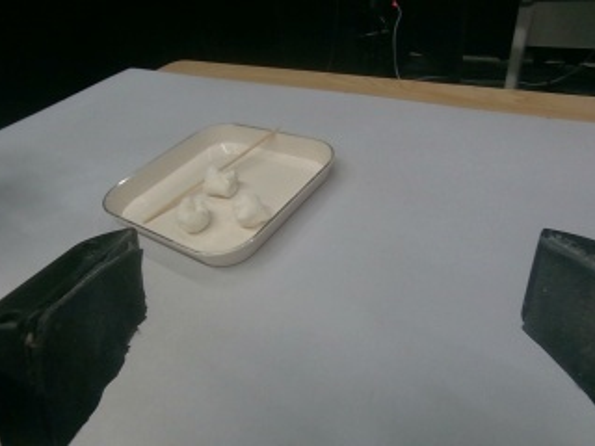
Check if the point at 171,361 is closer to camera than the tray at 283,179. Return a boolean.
true
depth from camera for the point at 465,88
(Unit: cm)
46 centimeters
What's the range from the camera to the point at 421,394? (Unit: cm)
19 centimeters
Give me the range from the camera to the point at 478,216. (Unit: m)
0.27 meters
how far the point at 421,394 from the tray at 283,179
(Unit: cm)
20 centimeters
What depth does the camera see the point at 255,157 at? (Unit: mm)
370 millimeters
